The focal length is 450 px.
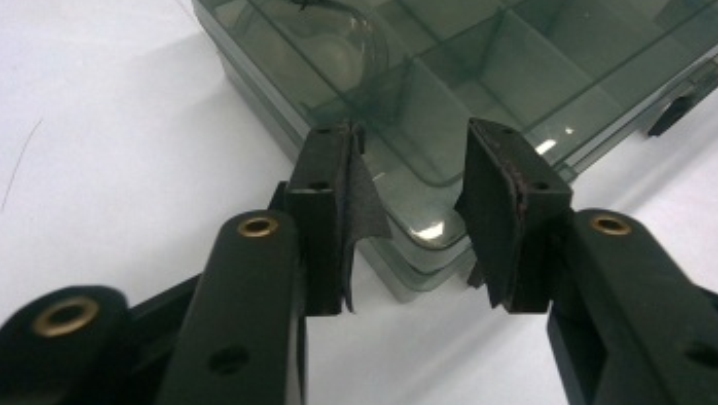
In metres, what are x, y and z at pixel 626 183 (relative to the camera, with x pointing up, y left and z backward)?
(0.008, -0.118, -0.188)

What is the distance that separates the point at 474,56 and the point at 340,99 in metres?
0.071

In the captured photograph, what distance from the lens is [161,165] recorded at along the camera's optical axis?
17.7 centimetres

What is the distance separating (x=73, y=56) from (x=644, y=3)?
0.268 meters

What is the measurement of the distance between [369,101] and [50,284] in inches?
4.86

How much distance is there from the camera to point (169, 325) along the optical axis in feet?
0.237

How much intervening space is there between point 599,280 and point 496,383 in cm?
10.0

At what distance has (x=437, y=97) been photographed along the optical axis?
154mm

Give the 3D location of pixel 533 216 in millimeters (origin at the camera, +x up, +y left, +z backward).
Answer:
(-3, -32, -81)

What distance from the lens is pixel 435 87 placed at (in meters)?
0.152

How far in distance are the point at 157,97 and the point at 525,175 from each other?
0.161m

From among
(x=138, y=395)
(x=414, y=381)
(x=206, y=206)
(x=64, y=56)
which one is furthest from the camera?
(x=64, y=56)

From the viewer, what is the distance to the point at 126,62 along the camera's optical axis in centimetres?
19.6

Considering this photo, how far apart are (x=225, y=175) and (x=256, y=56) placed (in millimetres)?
51

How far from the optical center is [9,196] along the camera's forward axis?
0.167 m

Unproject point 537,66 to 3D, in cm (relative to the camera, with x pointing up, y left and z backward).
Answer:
(5.4, -7.1, -17.1)

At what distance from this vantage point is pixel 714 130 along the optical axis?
0.671ft

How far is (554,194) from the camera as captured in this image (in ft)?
0.260

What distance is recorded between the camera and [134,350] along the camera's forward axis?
67 mm

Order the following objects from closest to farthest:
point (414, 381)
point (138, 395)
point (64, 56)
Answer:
point (138, 395) → point (414, 381) → point (64, 56)

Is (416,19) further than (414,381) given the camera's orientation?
Yes

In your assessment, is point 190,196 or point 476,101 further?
point 476,101
